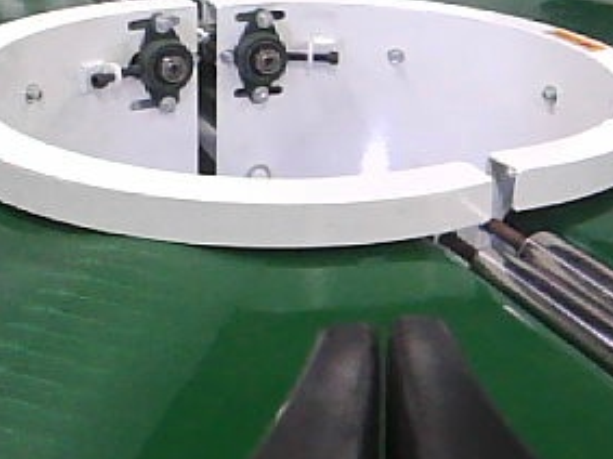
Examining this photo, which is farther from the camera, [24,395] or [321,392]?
[24,395]

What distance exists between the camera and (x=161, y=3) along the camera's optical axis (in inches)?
44.74

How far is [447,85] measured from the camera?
1.177m

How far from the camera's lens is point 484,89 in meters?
1.150

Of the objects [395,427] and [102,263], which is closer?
[395,427]

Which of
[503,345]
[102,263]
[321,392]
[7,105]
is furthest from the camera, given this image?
[7,105]

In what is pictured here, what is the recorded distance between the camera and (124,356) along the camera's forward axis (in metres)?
0.588

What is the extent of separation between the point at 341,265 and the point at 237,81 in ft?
1.798

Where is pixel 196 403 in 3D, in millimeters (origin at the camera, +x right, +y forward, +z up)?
(-54, 552, -86)

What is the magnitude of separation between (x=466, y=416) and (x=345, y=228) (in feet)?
1.971

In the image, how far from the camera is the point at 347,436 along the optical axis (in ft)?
0.320

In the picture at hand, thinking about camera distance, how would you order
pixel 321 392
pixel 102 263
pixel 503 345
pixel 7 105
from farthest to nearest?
pixel 7 105 > pixel 102 263 > pixel 503 345 > pixel 321 392

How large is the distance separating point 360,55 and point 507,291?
0.585 metres

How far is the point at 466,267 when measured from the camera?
0.700 metres

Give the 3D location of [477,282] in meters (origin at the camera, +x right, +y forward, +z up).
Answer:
(0.108, 0.675, -0.033)

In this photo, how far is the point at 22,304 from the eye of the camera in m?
0.635

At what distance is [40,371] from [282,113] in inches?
27.03

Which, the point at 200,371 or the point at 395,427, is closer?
the point at 395,427

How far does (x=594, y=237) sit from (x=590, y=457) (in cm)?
26.4

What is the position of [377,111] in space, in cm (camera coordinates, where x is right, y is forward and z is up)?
(8.1, 121.1, 13.4)

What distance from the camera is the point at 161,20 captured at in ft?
3.673

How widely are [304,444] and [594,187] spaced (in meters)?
0.728

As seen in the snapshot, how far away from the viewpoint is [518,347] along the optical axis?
60.7 centimetres
